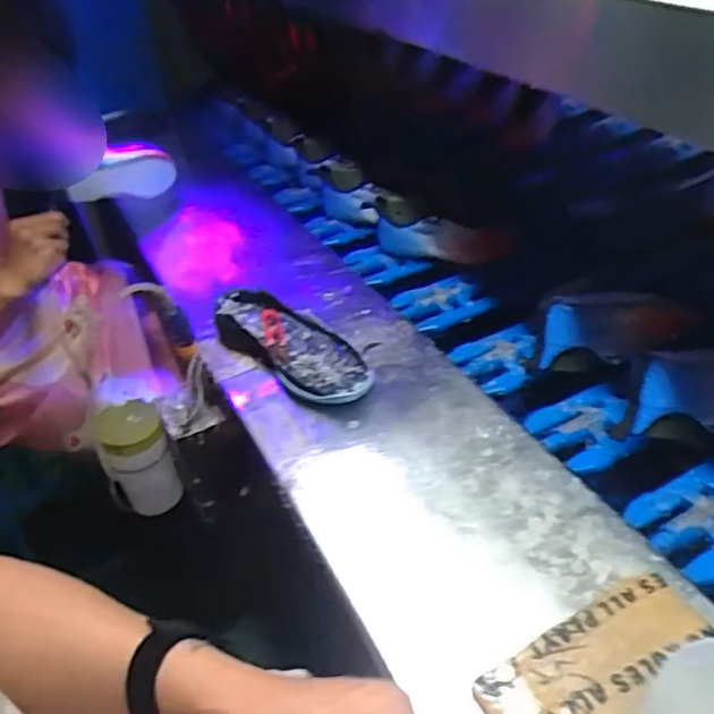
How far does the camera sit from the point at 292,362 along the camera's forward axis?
75.3 centimetres

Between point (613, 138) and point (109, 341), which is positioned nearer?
point (109, 341)

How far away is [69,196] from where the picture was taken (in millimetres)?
1036

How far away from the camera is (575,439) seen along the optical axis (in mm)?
689

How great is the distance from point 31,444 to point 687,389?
3.065 ft

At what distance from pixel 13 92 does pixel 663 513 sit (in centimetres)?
109.5

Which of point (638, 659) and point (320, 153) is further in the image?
point (320, 153)

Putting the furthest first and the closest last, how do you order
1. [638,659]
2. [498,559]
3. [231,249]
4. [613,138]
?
[613,138] → [231,249] → [498,559] → [638,659]

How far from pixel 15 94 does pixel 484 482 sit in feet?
3.13

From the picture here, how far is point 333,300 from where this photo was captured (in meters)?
0.89

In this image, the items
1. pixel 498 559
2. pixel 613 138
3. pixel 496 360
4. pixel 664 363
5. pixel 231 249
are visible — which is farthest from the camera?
pixel 613 138

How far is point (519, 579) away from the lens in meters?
0.53

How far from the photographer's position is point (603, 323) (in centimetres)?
72.9

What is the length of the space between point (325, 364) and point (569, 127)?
0.93 metres

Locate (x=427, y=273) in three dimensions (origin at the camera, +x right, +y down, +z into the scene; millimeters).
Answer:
(109, -128, 986)

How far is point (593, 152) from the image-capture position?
1373 mm

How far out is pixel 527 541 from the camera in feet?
1.83

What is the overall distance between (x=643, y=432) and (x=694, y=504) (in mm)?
83

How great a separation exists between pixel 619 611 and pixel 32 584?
42.2cm

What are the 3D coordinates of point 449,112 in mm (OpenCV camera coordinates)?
(222, -587, 1544)

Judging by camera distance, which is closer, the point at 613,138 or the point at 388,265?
the point at 388,265

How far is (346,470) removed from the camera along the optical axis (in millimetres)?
645

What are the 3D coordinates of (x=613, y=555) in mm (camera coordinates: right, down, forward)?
(215, 166, 537)
